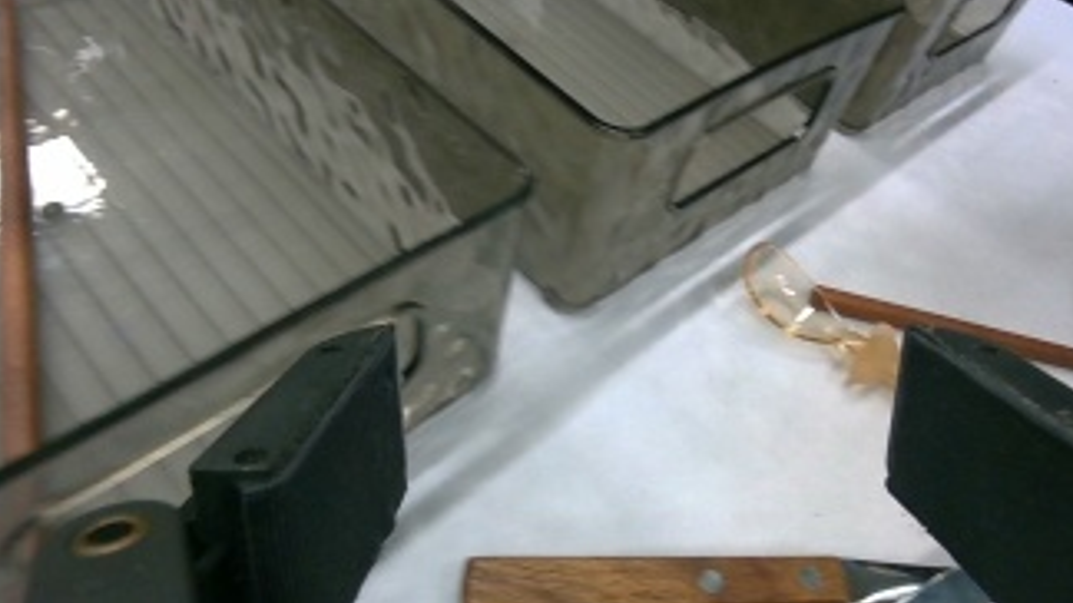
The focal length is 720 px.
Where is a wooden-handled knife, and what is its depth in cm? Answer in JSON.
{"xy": [518, 591], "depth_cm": 17.3}
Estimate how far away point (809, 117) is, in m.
0.269
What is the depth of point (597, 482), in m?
0.205
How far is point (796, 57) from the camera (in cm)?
21.9
